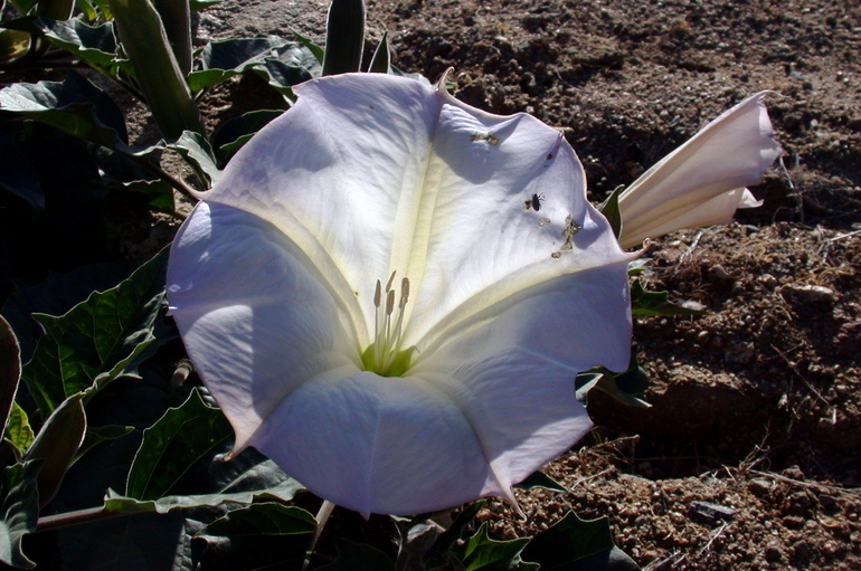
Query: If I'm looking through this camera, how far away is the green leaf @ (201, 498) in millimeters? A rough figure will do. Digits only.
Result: 347
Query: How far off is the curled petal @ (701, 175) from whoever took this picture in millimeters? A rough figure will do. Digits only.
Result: 409
